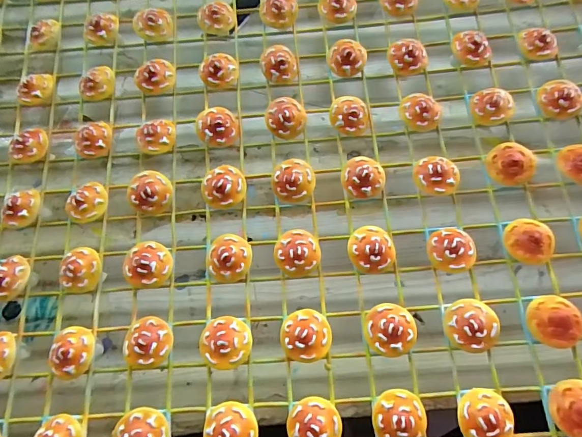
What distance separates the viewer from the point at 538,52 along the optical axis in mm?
195

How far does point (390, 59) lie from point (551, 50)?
0.078 meters

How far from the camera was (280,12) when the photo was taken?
208 millimetres

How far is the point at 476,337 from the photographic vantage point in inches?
6.01

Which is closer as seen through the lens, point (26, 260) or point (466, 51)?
point (26, 260)

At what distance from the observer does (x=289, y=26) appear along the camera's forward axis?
0.211 meters

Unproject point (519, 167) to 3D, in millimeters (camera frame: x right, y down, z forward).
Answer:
(100, -22, 174)

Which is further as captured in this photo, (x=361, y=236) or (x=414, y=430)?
(x=361, y=236)

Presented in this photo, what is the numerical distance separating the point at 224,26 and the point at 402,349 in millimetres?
178

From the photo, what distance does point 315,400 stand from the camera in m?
0.150

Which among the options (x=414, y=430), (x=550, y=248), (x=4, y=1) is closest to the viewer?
(x=414, y=430)

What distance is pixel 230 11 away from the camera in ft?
0.699

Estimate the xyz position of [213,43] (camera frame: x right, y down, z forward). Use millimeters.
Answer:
(-42, -95, 218)

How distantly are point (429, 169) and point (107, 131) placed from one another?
0.151m

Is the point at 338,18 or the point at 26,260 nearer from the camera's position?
the point at 26,260

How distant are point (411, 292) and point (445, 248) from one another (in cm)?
3.9

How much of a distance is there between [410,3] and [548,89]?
0.080 m

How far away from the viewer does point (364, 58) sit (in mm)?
199

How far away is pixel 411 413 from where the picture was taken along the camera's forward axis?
145mm

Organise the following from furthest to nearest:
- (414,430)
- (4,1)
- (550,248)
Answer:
(4,1), (550,248), (414,430)

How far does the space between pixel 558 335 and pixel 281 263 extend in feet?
0.362

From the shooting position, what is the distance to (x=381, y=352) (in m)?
0.155

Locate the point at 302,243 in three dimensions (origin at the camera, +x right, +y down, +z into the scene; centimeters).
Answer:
(0.5, 1.1, 16.8)
